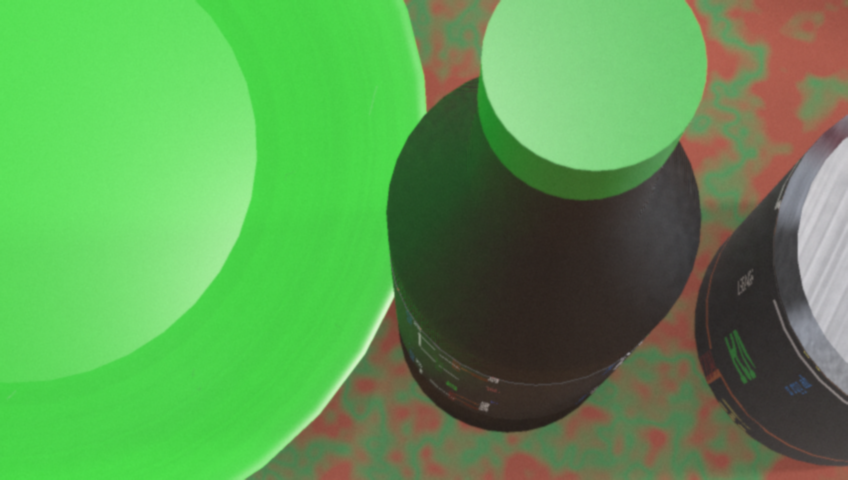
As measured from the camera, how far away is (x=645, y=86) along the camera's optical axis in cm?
21.1

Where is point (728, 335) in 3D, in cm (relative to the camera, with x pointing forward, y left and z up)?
(38.8, -7.4, -2.3)

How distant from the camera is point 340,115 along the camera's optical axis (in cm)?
43.6

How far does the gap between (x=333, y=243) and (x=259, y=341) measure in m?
0.033

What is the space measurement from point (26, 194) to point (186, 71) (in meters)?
0.056

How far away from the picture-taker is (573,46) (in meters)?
0.212

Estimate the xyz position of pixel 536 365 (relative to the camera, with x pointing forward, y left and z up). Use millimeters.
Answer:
(295, -21, -23)

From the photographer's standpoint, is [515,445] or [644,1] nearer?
[644,1]

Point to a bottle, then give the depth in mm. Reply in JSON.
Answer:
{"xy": [548, 208], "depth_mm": 235}

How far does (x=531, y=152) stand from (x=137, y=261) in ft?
0.808

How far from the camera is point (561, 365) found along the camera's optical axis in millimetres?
295

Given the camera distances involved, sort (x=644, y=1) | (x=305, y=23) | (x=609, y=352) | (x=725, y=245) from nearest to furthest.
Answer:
(x=644, y=1), (x=609, y=352), (x=725, y=245), (x=305, y=23)

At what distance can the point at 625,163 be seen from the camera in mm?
209

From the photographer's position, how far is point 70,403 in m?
0.427

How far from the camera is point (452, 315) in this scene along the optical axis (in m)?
0.291

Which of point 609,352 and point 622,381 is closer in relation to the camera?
point 609,352

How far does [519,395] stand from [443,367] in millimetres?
18

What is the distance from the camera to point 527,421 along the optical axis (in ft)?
1.317
